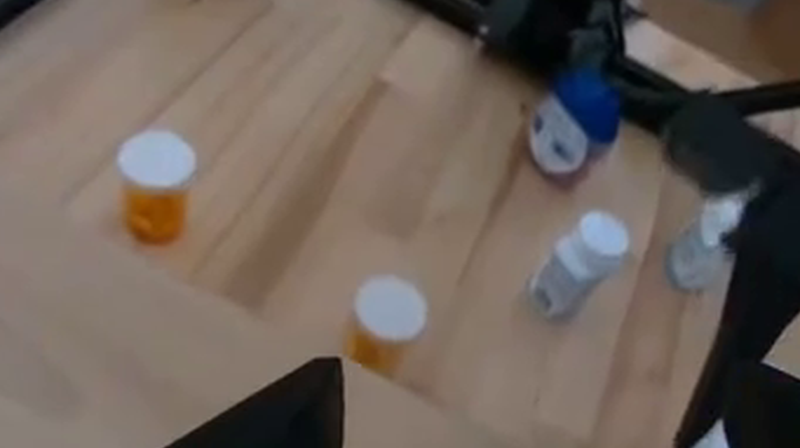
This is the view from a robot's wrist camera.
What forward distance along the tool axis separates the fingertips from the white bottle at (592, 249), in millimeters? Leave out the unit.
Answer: 410
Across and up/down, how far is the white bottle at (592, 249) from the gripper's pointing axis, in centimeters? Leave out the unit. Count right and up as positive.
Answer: +6.8, -11.5
